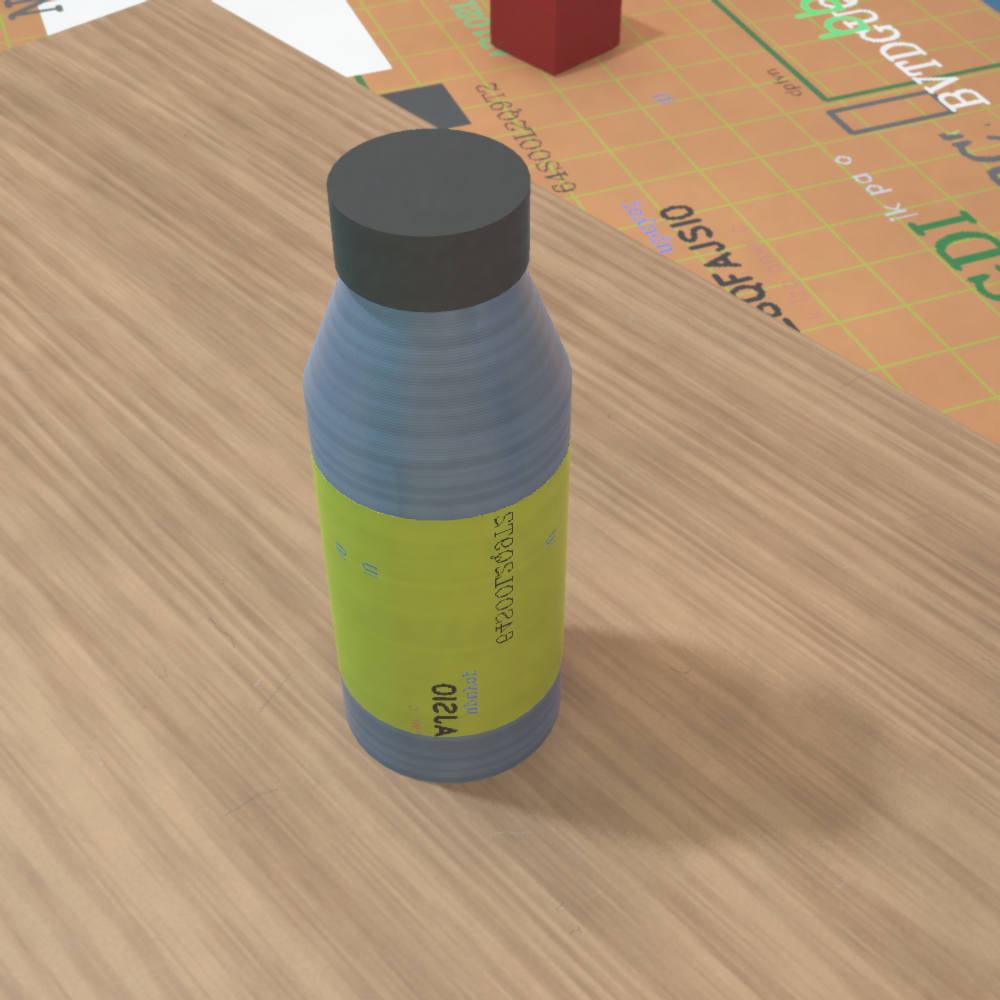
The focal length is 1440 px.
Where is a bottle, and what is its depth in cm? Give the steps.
Location: (441, 457)
Edge pixels: (311, 456), (569, 456)
Apparent span = 569 - 311 = 258 px
Actual span ≈ 4.3 cm
Depth = focal length · actual span / apparent span = 1440 · 4.3 / 258 = 24.0 cm
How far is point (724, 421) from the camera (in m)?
0.356
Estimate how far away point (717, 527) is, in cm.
32.9
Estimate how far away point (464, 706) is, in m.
0.262
